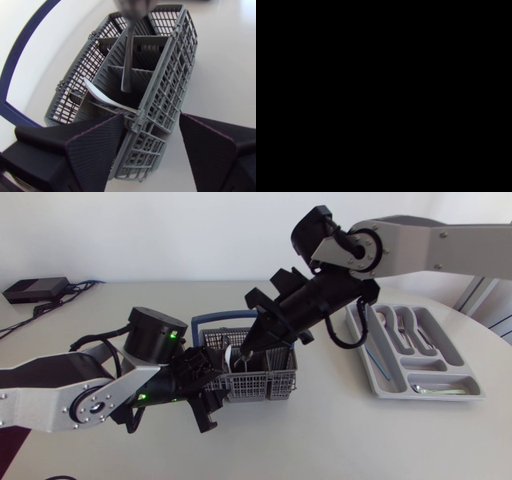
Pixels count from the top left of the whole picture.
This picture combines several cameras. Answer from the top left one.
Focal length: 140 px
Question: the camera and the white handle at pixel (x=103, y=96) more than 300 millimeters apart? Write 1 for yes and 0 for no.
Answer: 0

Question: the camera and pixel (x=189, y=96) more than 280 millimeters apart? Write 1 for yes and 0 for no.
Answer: 0

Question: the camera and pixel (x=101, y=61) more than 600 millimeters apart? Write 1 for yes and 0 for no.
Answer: 0

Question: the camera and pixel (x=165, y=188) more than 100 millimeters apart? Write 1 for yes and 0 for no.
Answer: 1

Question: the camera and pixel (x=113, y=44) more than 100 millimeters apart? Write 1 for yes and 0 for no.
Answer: 1

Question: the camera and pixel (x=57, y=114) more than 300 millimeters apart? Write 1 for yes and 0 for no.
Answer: 0

